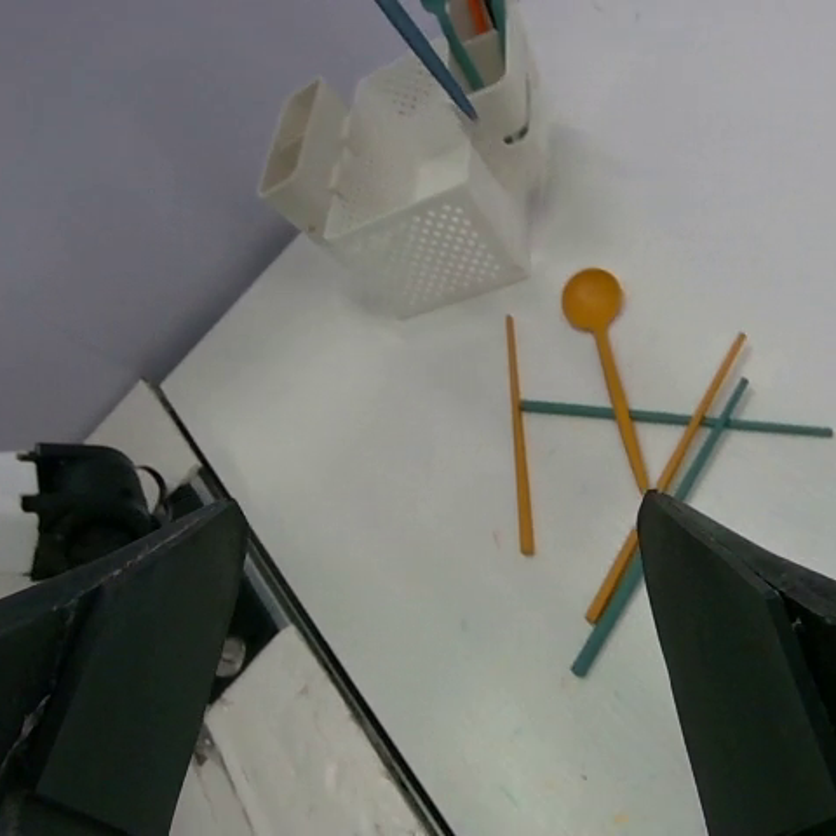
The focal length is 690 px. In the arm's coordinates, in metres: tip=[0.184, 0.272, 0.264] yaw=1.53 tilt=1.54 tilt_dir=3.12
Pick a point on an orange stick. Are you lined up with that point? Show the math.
Orange stick: pixel (622, 565)
Where the gripper would land if lowered vertically: (701, 740)
Error right in the image ≈ -0.022 m
Error up in the image ≈ 0.088 m
Image right, in the arm's axes = (cos(yaw), sin(yaw)) = (cos(1.53), sin(1.53)) = (0.041, 0.999)
Image up, in the arm's axes = (-sin(yaw), cos(yaw)) = (-0.999, 0.041)
Move = error right × image right + error up × image up = -0.022 × (0.041, 0.999) + 0.088 × (-0.999, 0.041) = (-0.089, -0.018) m
Goal = tip + move = (0.184, 0.272) + (-0.089, -0.018) = (0.095, 0.254) m
Distance to move = √((-0.089)² + (-0.018)²) = 0.091 m
Lined up (within 0.02 m)? 0.091 ≥ 0.02, so no
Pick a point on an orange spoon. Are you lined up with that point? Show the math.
Orange spoon: pixel (591, 295)
Where the gripper would land if lowered vertically: (701, 740)
Error right in the image ≈ -0.007 m
Error up in the image ≈ 0.275 m
Image right, in the arm's axes = (cos(yaw), sin(yaw)) = (cos(1.53), sin(1.53)) = (0.041, 0.999)
Image up, in the arm's axes = (-sin(yaw), cos(yaw)) = (-0.999, 0.041)
Move = error right × image right + error up × image up = -0.007 × (0.041, 0.999) + 0.275 × (-0.999, 0.041) = (-0.275, 0.004) m
Goal = tip + move = (0.184, 0.272) + (-0.275, 0.004) = (-0.091, 0.276) m
Distance to move = √((-0.275)² + 0.004²) = 0.275 m
Lined up (within 0.02 m)? 0.275 ≥ 0.02, so no
